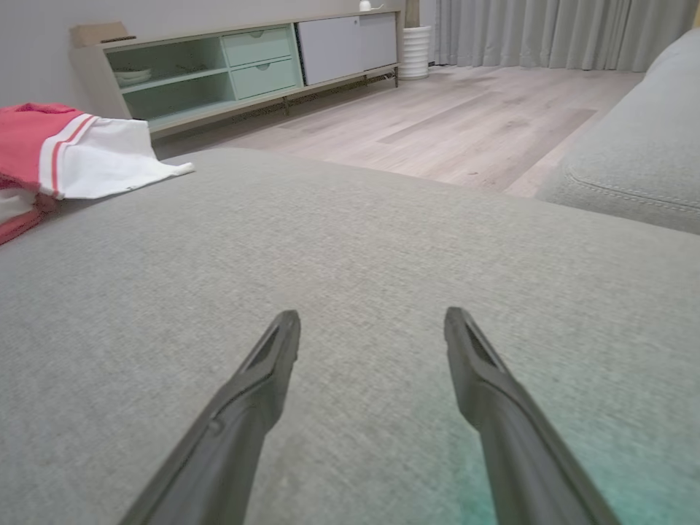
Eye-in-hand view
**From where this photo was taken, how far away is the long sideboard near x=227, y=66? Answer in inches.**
74.0

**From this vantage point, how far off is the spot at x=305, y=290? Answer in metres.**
0.168

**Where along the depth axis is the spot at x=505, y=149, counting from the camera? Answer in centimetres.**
143.5

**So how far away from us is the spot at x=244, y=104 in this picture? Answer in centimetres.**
199.0

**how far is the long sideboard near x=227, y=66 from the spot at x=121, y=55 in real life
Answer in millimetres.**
461

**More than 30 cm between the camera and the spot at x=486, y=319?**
no

